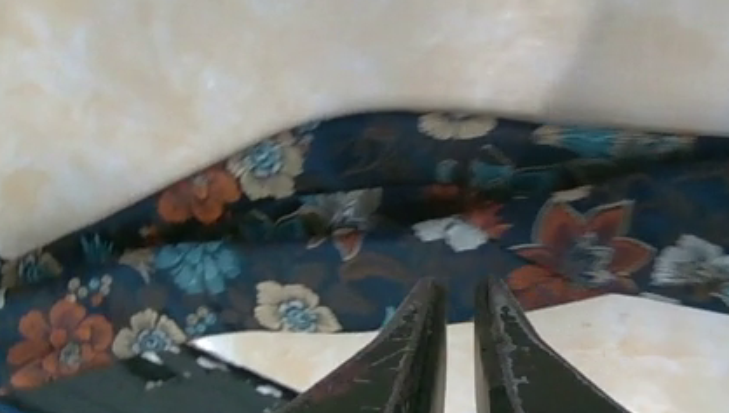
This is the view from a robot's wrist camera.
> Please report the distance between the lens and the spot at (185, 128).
Depth: 225 millimeters.
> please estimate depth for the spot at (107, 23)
That's 220 millimeters.
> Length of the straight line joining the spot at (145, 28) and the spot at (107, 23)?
approx 12 millimeters
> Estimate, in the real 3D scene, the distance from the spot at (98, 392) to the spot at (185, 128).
Roughly 113 millimeters in a straight line.
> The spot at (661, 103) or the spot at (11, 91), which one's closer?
The spot at (661, 103) is in front.
